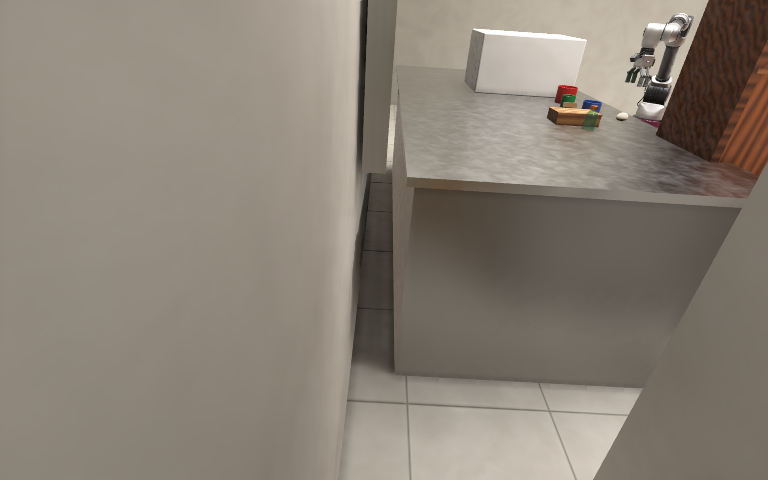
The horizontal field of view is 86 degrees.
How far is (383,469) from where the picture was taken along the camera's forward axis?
147.5cm

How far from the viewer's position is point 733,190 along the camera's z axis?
56.19 inches

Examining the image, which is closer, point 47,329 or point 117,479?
point 47,329

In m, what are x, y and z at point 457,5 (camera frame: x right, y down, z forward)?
(1.066, -3.402, 5.987)

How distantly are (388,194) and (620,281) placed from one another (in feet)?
7.374

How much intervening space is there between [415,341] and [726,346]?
3.506 feet

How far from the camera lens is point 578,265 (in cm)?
154.6

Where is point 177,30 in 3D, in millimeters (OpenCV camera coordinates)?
(-79, -81, 159)

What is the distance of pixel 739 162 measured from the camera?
5.590ft

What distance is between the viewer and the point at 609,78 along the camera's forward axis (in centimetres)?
645.5

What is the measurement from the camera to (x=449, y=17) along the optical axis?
6.065 m

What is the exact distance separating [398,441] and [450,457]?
0.200 meters

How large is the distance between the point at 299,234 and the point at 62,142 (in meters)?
0.331

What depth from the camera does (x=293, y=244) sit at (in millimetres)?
407

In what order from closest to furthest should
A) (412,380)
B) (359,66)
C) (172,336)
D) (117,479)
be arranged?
1. (117,479)
2. (172,336)
3. (359,66)
4. (412,380)

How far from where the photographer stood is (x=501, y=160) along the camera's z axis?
1554mm

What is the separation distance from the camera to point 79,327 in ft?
0.377

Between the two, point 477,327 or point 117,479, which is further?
point 477,327

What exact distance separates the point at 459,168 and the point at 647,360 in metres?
1.214

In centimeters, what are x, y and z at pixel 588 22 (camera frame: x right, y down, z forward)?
(300.9, -320.1, 607.3)

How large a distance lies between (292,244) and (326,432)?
2.068 feet

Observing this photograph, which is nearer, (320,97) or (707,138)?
(320,97)

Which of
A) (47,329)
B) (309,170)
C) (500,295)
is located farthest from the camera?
(500,295)
